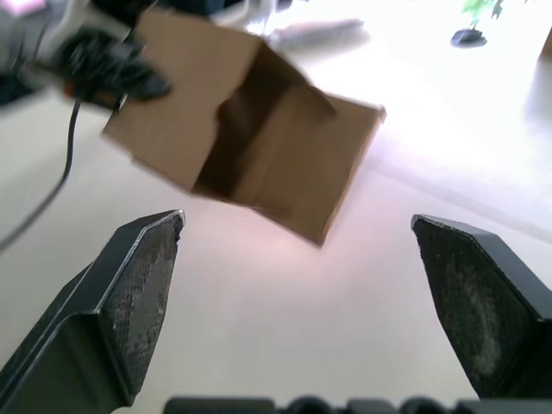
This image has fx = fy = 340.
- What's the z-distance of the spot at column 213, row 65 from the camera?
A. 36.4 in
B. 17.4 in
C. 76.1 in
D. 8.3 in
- D. 8.3 in
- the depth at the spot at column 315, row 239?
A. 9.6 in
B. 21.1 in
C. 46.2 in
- A. 9.6 in
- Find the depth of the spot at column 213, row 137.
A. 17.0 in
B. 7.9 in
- B. 7.9 in
